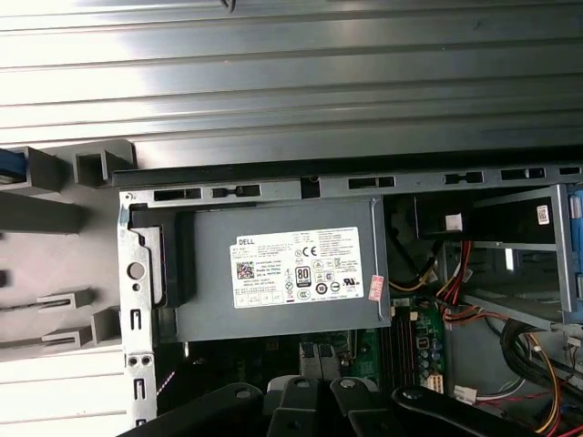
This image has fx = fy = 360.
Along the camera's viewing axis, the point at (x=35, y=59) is 14.7 inches out.
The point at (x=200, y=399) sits 3.9 inches from the camera.
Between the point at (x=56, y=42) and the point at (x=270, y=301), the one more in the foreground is the point at (x=270, y=301).
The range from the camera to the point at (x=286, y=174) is 8.2 inches.
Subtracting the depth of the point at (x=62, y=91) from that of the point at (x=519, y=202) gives -4.6 inches.
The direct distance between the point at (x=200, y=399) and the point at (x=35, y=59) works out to 16.8 inches.
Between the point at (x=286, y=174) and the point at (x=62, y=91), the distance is 12.2 inches.
